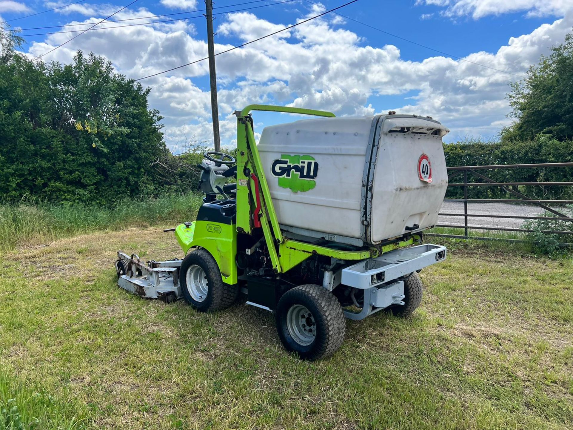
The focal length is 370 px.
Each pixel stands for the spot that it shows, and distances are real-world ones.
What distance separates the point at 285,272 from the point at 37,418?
2100 mm

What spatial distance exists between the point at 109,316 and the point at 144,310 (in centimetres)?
37

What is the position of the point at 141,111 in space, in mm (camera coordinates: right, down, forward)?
(-4466, -3181, 11297)

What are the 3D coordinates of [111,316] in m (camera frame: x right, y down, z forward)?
(-1.97, 1.14, 4.14)

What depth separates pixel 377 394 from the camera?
272 cm

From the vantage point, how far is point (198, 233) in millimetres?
4234

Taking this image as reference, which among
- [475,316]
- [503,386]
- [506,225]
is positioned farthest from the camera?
[506,225]

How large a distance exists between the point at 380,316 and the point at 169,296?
2.50m

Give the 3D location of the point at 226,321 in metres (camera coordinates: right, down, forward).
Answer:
(-0.64, 1.14, 3.93)

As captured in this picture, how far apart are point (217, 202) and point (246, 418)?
242 centimetres

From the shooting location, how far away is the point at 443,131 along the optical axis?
133 inches

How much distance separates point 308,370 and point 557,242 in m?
5.24

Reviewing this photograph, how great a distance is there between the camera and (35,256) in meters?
6.70

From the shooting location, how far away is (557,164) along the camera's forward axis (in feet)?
19.6

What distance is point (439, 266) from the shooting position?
568 centimetres

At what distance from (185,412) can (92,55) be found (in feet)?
37.7

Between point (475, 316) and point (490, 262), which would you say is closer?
point (475, 316)

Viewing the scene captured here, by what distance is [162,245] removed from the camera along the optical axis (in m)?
7.58

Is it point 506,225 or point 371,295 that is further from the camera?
point 506,225

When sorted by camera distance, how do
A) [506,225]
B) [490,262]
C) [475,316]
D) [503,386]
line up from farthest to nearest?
[506,225], [490,262], [475,316], [503,386]

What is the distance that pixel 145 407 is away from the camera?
263cm

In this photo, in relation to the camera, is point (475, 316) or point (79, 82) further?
point (79, 82)

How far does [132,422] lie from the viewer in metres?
2.50
